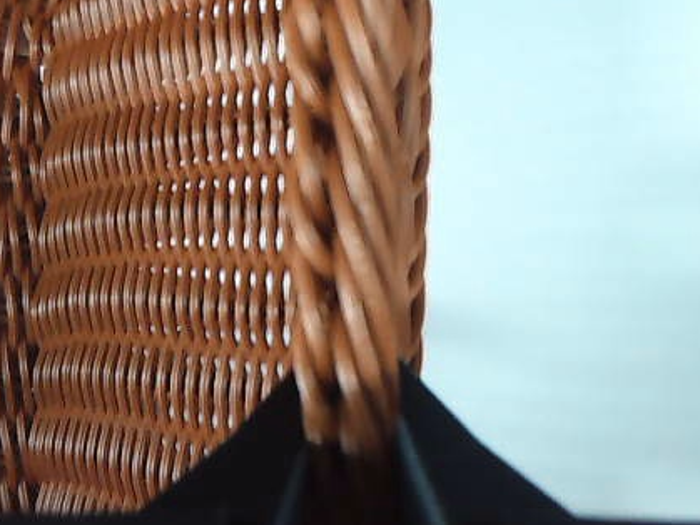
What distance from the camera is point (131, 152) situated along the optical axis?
22.4cm

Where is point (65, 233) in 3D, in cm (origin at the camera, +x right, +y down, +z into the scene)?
(-9.2, -1.0, 24.4)

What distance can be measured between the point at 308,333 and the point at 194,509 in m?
0.029

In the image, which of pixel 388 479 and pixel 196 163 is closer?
pixel 388 479

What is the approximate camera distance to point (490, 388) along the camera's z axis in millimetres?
295

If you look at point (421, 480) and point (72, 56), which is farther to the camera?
point (72, 56)

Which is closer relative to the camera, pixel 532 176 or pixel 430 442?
pixel 430 442

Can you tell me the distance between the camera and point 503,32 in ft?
1.090

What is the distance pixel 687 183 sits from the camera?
0.913ft

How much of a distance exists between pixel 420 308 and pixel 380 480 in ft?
0.109

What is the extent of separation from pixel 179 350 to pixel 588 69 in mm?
205

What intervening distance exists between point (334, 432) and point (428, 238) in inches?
8.91

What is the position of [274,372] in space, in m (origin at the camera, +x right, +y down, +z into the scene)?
(-0.019, 0.027, 0.188)

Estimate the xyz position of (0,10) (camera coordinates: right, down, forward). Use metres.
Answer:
(-0.114, -0.082, 0.243)

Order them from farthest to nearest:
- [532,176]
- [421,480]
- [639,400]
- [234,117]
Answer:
[532,176] > [639,400] > [234,117] > [421,480]

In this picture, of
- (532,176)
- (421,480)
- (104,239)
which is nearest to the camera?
(421,480)

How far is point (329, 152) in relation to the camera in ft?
0.338

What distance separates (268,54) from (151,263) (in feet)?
0.227

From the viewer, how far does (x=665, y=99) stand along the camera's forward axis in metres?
0.291

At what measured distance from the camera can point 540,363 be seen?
0.944ft

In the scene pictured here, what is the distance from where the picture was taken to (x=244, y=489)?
8.6 centimetres

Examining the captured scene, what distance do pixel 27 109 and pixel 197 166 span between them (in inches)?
3.34

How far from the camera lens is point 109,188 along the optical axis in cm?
23.0
